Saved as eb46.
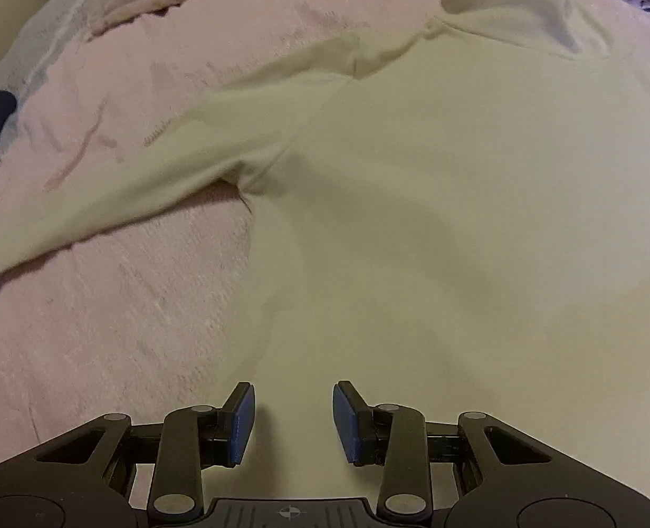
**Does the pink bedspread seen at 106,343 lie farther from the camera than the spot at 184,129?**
no

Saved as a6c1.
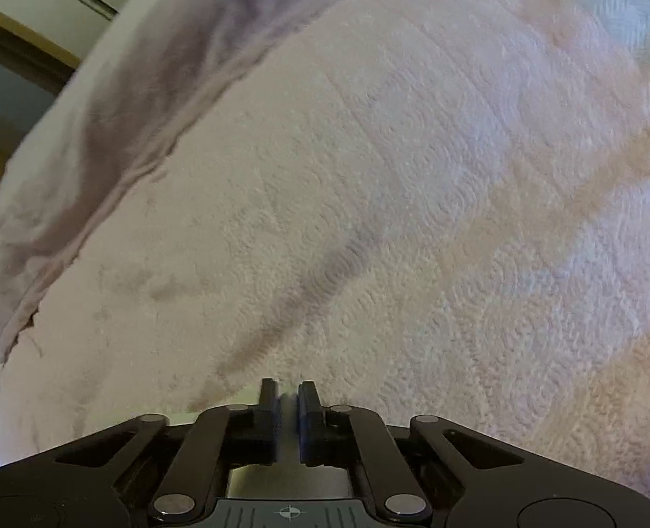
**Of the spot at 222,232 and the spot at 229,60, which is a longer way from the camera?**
spot at 229,60

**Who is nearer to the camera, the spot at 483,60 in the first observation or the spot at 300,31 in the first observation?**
spot at 483,60 in the first observation

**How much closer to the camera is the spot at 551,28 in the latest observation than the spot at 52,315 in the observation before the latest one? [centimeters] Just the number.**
3.4

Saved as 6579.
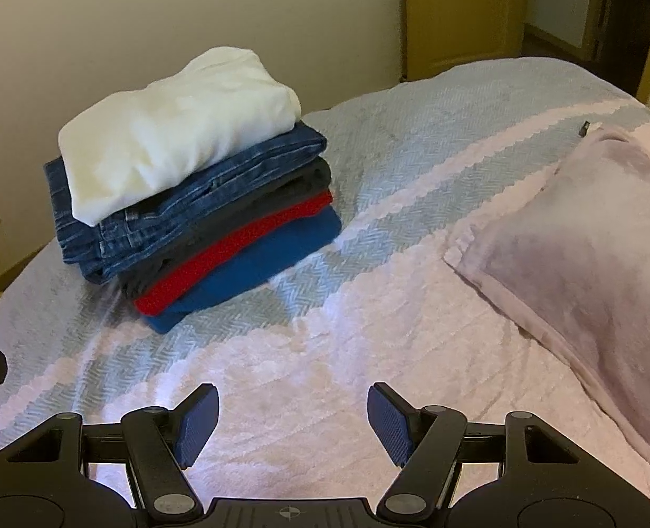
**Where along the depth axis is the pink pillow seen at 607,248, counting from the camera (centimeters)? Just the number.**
40.1

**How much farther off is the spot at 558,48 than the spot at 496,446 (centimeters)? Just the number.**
232.4

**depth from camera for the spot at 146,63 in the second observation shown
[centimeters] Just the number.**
34.1

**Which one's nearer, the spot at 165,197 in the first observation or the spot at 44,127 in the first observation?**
spot at 165,197 in the first observation

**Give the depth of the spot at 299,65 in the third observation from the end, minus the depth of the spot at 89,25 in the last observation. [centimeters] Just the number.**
-73.3

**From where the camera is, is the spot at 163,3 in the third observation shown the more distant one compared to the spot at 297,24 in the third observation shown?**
no

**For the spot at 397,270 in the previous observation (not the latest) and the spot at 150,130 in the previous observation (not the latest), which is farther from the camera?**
spot at 150,130 in the previous observation (not the latest)

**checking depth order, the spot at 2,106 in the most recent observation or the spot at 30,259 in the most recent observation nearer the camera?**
spot at 2,106 in the most recent observation

